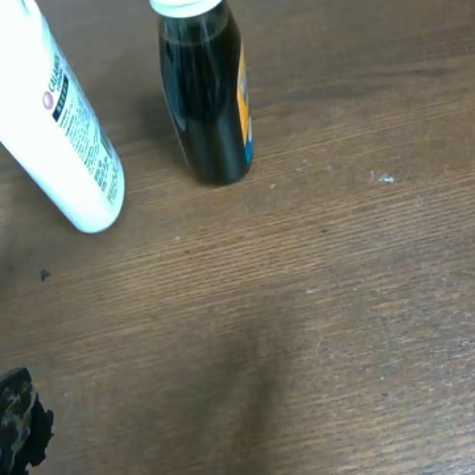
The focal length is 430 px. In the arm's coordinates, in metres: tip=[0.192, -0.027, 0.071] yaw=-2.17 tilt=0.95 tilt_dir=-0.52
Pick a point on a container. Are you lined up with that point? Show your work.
Container: pixel (20, 87)
Spot straight below the gripper: (264, 431)
Error right in the image ≈ -0.076 m
Error up in the image ≈ 0.101 m
Image right, in the arm's axes = (cos(yaw), sin(yaw)) = (cos(-2.17), sin(-2.17)) = (-0.564, -0.826)
Image up, in the arm's axes = (-sin(yaw), cos(yaw)) = (0.826, -0.564)
Move = error right · image right + error up · image up = -0.076 · (-0.564, -0.826) + 0.101 · (0.826, -0.564) = (0.126, 0.006) m
New position = tip + move = (0.192, -0.027) + (0.126, 0.006) = (0.318, -0.021) m
Distance to move = √(0.126² + 0.006²) = 0.126 m
Lined up (within 0.02 m)? 0.126 ≥ 0.02, so no
